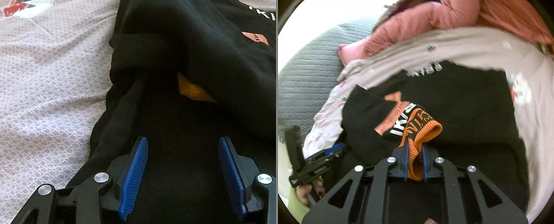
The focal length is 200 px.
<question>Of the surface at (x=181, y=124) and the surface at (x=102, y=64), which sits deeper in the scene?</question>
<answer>surface at (x=102, y=64)</answer>
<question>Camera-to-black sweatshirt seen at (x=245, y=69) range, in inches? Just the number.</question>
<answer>4.1</answer>
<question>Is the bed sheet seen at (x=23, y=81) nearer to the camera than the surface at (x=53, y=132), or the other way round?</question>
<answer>surface at (x=53, y=132)</answer>
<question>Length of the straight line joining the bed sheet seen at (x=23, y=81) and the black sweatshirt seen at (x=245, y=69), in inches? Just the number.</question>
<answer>6.8</answer>
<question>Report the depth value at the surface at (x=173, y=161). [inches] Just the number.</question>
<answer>4.5</answer>
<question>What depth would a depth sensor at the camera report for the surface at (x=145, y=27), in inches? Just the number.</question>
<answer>5.0</answer>
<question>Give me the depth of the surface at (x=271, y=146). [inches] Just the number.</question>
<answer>4.5</answer>
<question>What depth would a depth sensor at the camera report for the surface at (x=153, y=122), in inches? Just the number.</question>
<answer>5.0</answer>
